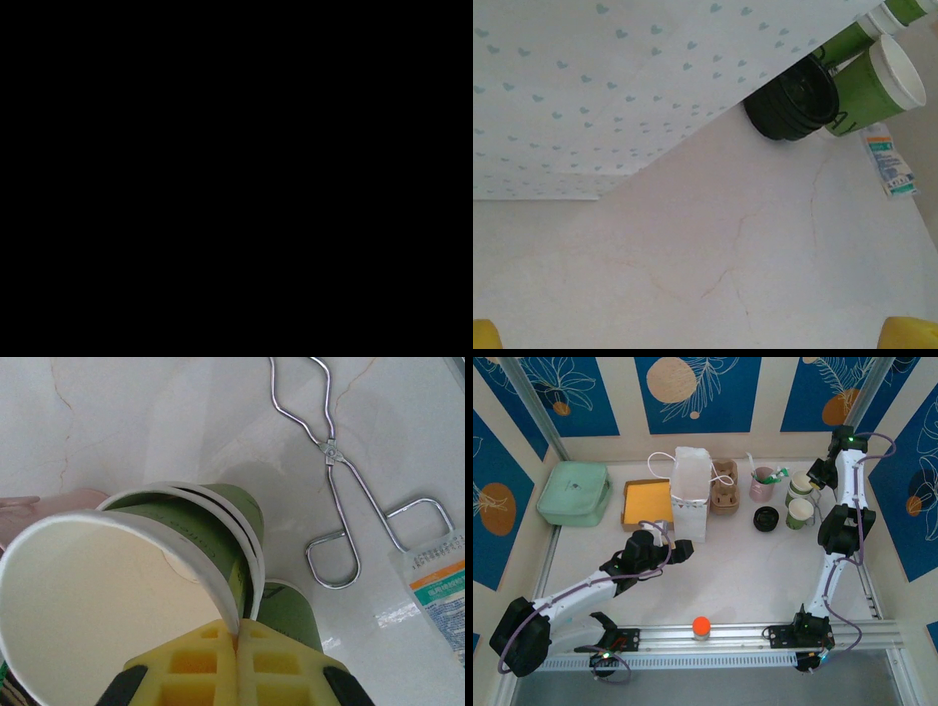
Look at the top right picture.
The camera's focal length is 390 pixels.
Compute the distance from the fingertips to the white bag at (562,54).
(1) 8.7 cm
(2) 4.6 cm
1
